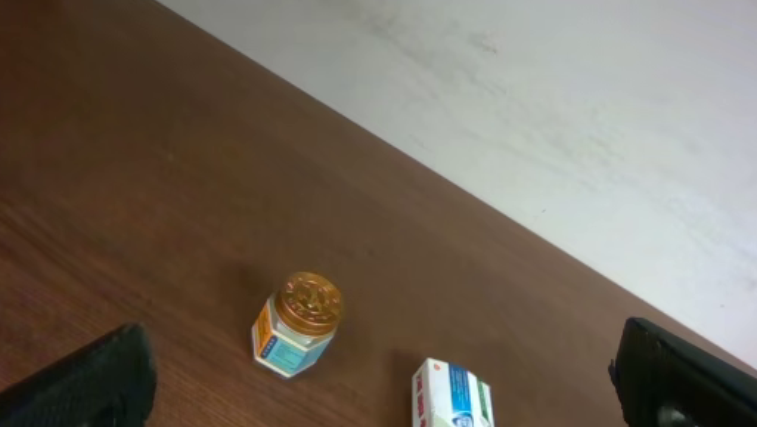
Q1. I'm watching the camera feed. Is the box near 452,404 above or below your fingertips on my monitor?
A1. below

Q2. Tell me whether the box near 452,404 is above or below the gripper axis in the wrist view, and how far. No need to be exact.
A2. down 19cm

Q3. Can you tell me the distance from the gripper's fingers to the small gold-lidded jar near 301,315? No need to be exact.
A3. 19cm

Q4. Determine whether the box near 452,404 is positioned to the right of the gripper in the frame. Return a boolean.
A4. true

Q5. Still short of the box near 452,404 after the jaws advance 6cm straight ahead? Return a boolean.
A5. true

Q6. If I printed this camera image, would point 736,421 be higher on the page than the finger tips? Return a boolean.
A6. false

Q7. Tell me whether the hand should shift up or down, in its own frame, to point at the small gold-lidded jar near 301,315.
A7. down

